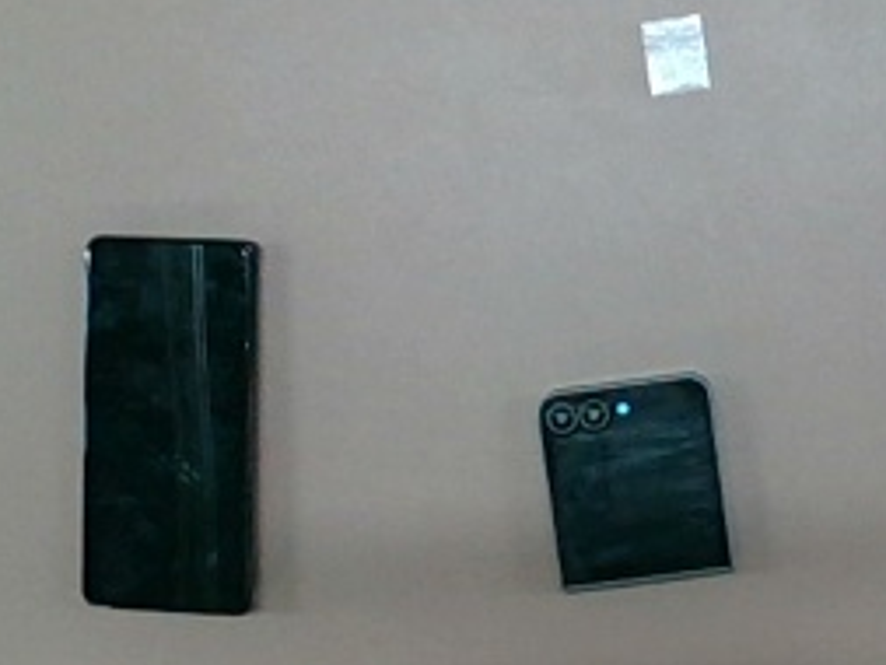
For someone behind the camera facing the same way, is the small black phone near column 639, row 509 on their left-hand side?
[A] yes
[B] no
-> [B]
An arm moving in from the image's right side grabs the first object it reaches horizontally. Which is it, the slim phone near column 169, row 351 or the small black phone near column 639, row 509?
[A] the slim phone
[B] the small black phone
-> [B]
